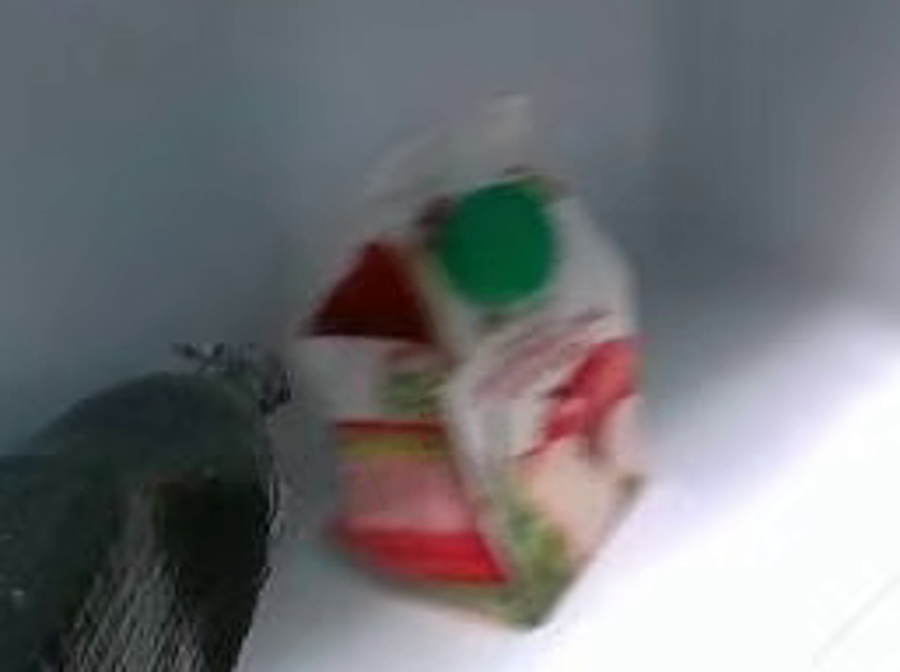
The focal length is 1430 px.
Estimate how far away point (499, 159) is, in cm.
35.0
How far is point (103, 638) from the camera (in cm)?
7.1
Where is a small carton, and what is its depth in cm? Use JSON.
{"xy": [467, 348], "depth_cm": 33.6}
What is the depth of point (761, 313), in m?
0.474
